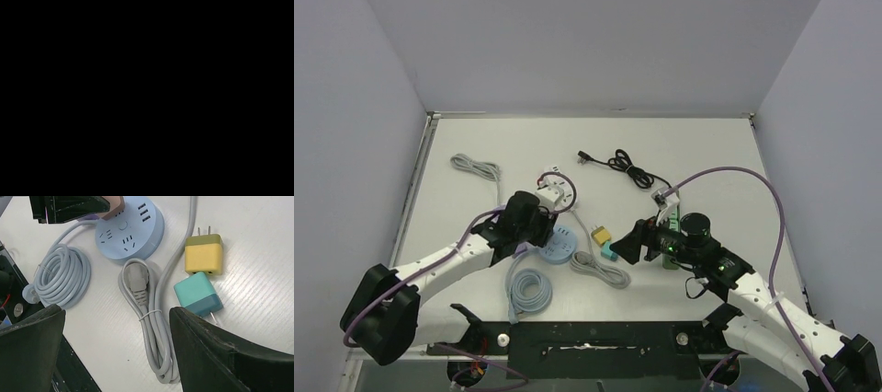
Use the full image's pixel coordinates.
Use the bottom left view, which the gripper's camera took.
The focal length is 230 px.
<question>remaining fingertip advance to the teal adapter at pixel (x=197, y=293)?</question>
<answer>7.2 cm</answer>
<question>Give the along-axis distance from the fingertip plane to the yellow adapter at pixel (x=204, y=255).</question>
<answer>11.0 cm</answer>
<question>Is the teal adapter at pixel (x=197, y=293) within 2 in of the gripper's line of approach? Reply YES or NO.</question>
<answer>NO</answer>
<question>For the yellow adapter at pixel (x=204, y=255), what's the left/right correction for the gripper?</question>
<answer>Right by 10.1 cm</answer>
